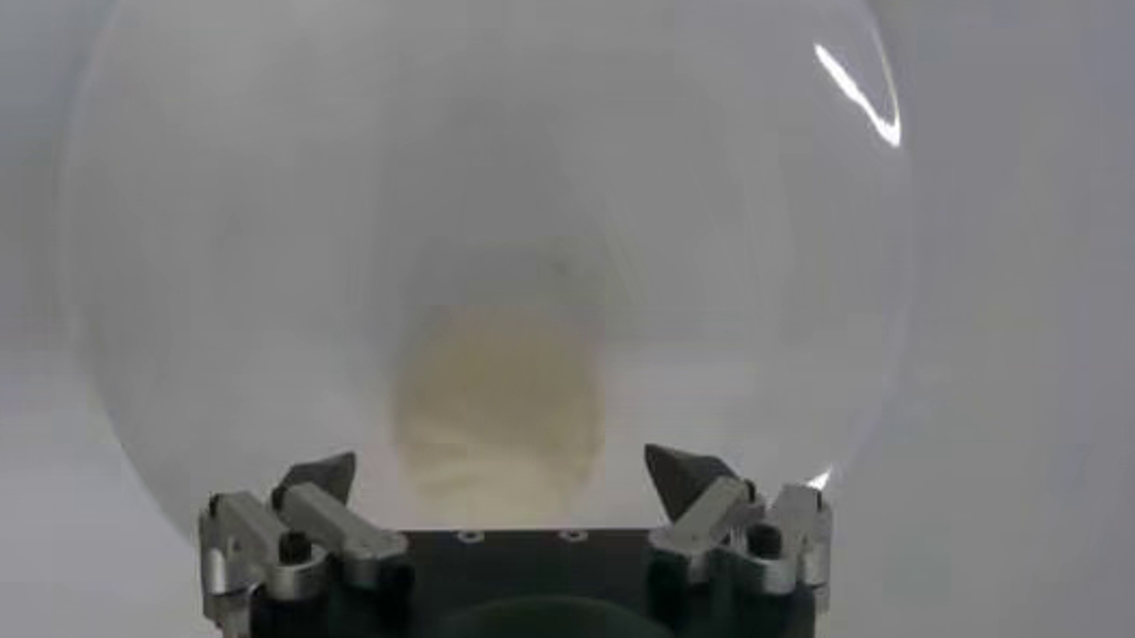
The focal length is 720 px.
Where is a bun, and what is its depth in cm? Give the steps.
Pixel: (500, 405)
Edge pixels: (394, 415), (602, 415)
Span in pixels = 602 - 394 = 208 px
Real span ≈ 8.3 cm
Depth = focal length × real span / span in pixels = 720 × 8.3 / 208 = 28.7 cm
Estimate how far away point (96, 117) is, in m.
0.217
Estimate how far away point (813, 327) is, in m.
0.294
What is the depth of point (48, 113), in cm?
23.6
